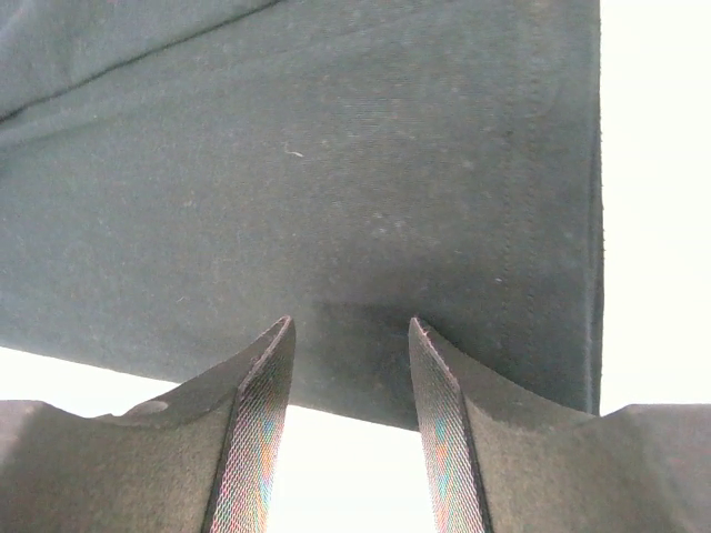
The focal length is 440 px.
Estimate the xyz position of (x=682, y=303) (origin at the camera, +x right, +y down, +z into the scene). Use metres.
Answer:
(0.087, 0.009, 0.115)

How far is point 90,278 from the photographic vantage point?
230 mm

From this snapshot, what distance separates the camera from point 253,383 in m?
0.092

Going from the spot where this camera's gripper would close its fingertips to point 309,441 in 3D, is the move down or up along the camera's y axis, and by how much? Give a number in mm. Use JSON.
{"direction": "down", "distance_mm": 54}

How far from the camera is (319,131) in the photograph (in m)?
0.154

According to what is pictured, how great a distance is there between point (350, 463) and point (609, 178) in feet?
0.463

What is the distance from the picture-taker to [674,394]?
0.120m

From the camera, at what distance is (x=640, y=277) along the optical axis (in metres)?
0.119

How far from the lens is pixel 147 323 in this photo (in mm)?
219

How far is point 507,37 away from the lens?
12.1 centimetres

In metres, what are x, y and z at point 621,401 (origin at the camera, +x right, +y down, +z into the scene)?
(0.078, 0.038, 0.127)

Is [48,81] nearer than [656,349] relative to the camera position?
No

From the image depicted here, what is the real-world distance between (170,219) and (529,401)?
0.562ft

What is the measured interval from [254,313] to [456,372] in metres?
0.111

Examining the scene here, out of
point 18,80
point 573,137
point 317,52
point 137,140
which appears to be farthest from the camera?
point 18,80

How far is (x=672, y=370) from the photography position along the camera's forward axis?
0.119 metres

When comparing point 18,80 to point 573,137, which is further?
point 18,80

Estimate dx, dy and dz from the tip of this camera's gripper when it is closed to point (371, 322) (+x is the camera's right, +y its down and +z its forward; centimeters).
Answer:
(0.7, -0.1, 1.0)

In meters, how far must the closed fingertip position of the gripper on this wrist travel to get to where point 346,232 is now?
0.034

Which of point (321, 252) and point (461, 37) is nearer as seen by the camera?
point (461, 37)

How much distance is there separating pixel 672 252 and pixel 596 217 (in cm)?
2.1

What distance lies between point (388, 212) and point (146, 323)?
14.4cm

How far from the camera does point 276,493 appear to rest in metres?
0.204

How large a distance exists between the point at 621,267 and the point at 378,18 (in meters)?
0.104

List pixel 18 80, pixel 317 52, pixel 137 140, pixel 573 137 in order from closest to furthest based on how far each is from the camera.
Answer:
pixel 573 137, pixel 317 52, pixel 137 140, pixel 18 80

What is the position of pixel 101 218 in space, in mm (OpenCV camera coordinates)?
(-127, -27, 216)

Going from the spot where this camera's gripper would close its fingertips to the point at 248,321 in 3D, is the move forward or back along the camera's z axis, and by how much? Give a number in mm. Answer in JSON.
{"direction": "forward", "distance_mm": 40}
